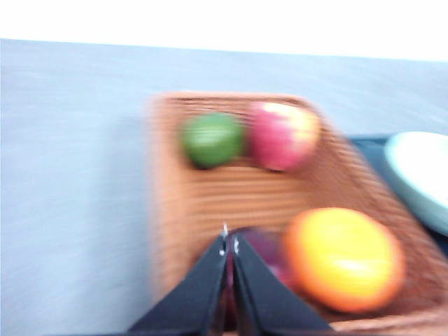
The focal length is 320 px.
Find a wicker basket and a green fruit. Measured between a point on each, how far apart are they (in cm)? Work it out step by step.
Wicker basket: pixel (176, 211), depth: about 23.6 cm
Green fruit: pixel (211, 138), depth: about 32.3 cm
Offset in the image plane: about 6.5 cm
Depth offset = 32.3 - 23.6 = 8.7 cm
Distance = sqrt(offset in the image plane^2 + depth offset^2) = sqrt(6.5^2 + 8.7^2) = 10.9 cm
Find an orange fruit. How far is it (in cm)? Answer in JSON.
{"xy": [343, 260], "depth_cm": 21.3}
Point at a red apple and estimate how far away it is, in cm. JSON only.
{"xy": [280, 134], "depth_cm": 32.5}
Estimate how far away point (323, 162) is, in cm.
35.1
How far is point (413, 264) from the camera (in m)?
0.238
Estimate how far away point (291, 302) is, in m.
0.079
